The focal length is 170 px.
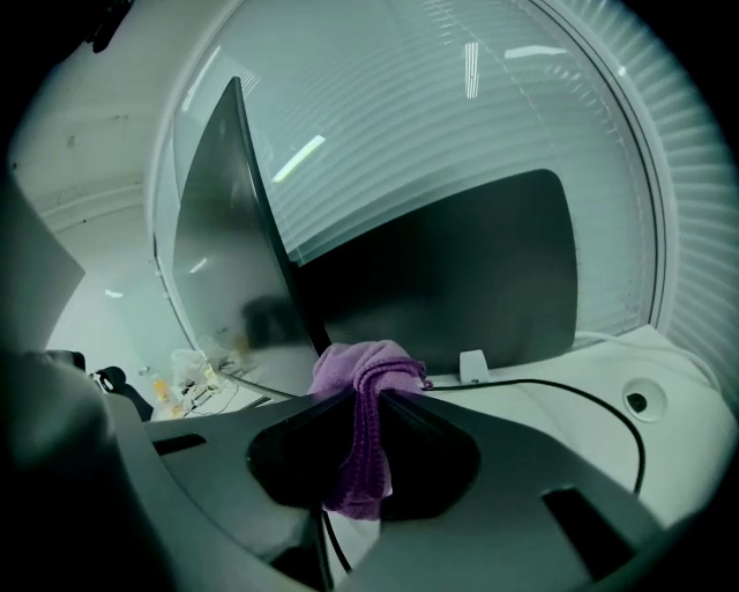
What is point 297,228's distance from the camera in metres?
0.329

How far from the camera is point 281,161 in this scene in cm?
28.1

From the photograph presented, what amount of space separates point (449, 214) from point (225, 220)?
0.735 ft

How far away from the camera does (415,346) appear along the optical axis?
0.842ft

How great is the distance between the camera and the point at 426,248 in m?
0.197

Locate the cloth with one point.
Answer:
(367, 369)

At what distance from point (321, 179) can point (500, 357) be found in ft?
1.327

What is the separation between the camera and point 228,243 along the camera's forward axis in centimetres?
13.1

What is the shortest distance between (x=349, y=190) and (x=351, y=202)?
22 mm

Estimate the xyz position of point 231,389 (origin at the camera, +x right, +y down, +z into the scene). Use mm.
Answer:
(-539, 347, 531)

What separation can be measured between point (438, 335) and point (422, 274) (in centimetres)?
9.1

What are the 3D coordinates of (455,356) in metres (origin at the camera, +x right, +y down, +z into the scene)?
(0.125, 0.084, 0.236)

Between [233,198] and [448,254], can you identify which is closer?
[233,198]

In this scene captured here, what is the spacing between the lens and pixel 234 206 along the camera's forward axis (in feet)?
0.365

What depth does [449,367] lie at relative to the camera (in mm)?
247

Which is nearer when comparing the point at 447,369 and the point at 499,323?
the point at 499,323

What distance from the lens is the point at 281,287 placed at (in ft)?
0.380

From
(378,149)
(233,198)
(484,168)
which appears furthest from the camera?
(378,149)
